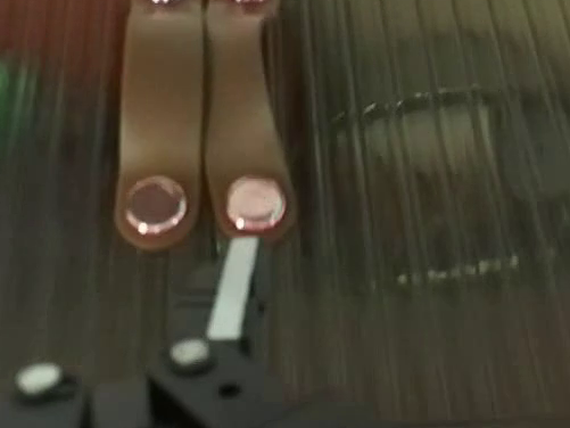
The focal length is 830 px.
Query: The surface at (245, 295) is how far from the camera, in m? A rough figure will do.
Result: approximately 0.14m
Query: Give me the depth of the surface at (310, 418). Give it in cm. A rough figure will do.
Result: approximately 10cm
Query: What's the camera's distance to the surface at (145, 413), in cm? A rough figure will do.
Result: approximately 11cm
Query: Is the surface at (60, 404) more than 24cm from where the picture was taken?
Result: no
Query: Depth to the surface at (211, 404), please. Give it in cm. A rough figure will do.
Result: approximately 11cm
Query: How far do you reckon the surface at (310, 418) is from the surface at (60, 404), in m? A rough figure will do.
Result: approximately 0.03m
